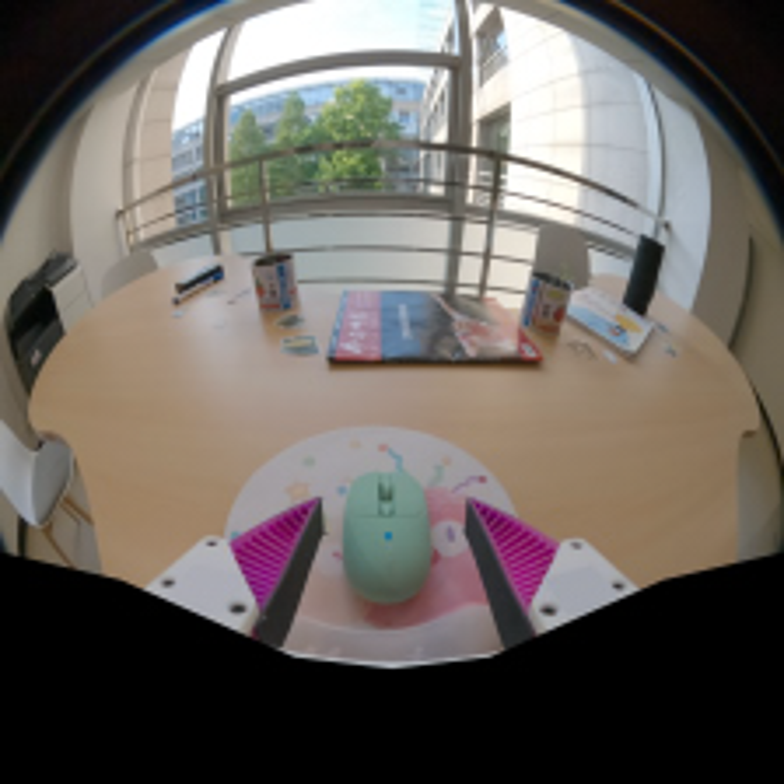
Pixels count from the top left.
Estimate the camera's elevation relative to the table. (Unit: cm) 22.3 cm.
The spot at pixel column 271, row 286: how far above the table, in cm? 4.8 cm.
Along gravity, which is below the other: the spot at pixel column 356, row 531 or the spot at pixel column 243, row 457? The spot at pixel column 243, row 457.
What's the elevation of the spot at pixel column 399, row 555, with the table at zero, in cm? 4.1 cm.
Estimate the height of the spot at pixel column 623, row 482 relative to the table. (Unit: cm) 0.0 cm.
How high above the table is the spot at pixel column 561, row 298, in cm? 6.6 cm.
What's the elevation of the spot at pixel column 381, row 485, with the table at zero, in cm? 3.7 cm.
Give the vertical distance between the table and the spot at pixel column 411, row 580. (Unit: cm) 3.5 cm.
